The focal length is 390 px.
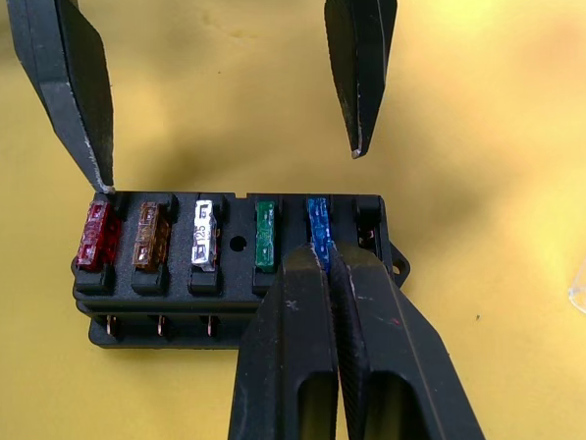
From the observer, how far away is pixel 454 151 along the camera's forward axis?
0.163m

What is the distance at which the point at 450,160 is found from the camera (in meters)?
0.161

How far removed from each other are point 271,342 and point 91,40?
105 mm

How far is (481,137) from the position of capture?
0.167 meters

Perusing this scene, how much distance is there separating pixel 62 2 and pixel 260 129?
0.266ft

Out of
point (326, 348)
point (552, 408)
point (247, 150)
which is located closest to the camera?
point (326, 348)

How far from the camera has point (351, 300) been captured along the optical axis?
0.069 metres

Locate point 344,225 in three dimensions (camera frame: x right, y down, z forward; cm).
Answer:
(1.5, 0.2, 11.8)

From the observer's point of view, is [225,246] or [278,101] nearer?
[225,246]

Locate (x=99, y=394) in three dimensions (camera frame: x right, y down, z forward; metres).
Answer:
(-0.060, 0.054, 0.118)

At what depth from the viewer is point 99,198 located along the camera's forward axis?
113 millimetres

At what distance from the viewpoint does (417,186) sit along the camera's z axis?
15.4 centimetres

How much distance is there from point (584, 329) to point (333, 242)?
3.98 inches

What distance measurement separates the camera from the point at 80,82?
10.2cm

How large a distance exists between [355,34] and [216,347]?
3.86 inches

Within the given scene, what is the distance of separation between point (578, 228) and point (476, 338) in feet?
0.214

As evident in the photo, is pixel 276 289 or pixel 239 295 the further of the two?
pixel 239 295

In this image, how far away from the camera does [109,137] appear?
0.115 meters

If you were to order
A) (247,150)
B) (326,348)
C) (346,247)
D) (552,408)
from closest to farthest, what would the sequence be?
(326,348) < (346,247) < (552,408) < (247,150)

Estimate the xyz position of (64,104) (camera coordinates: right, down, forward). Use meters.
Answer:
(-0.059, -0.029, 0.098)

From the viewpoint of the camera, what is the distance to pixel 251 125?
16.3cm

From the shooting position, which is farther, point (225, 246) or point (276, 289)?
point (225, 246)

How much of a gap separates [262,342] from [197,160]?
0.345 feet
